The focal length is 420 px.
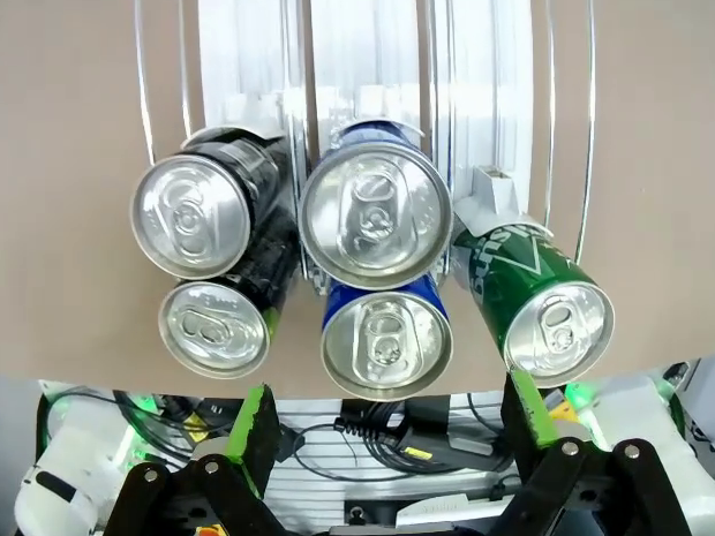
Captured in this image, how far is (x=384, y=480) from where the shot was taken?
0.604 meters

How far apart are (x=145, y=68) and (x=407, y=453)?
1.713 ft

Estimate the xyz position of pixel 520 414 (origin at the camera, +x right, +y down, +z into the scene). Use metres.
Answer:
(0.050, 0.045, 0.116)

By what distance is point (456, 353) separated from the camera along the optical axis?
33.1 centimetres

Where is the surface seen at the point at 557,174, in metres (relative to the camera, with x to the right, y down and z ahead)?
(0.142, -0.067, 0.270)

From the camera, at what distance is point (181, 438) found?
556mm

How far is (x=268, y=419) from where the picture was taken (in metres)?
0.130

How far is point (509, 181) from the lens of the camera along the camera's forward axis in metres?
0.231

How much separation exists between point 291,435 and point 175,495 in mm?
508

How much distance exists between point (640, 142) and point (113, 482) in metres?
0.729

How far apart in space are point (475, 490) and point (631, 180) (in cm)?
56.0

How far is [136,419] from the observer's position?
53.7 cm

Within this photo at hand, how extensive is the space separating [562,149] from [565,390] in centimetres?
39.2

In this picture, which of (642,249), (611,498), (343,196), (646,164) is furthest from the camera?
(642,249)

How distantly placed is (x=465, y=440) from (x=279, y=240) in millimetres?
429

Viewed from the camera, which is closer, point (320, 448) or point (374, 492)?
point (320, 448)

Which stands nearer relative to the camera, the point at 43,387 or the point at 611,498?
the point at 611,498

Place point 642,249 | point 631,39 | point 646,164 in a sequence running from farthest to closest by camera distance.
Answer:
point 642,249 > point 646,164 > point 631,39

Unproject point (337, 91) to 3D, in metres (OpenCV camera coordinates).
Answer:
(-0.013, -0.110, 0.245)

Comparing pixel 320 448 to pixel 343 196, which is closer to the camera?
pixel 343 196

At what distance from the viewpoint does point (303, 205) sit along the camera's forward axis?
13.8 centimetres

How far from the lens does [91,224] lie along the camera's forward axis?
11.30 inches

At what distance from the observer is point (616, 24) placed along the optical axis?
221 millimetres
